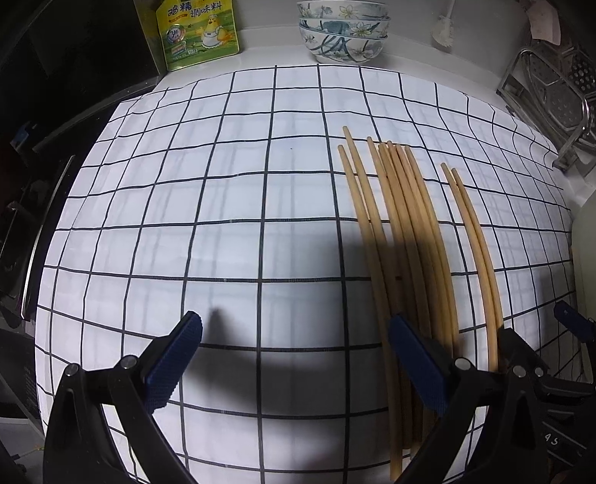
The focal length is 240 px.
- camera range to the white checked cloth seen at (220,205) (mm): 151
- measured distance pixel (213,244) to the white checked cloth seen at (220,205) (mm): 28
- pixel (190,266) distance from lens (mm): 133
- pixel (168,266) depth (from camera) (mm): 133
